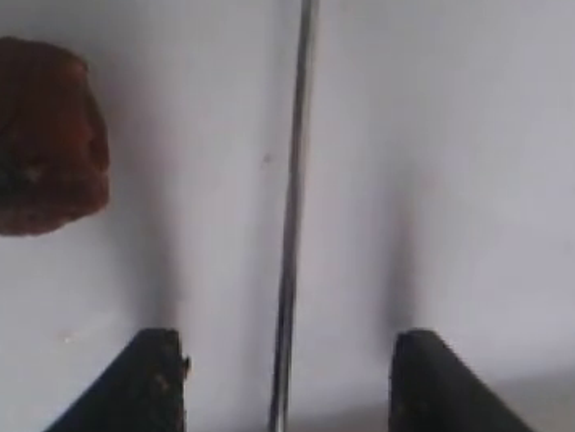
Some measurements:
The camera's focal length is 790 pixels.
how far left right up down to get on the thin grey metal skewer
Move the gripper 0.004 meters to the right and 0.034 meters up.
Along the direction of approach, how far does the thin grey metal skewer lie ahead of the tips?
Around 0.015 meters to go.
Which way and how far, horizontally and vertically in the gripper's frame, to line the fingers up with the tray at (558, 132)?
In the gripper's frame, pointing the fingers straight at the tray at (558, 132) calls for a shift of 0.043 meters to the right and 0.034 meters up.
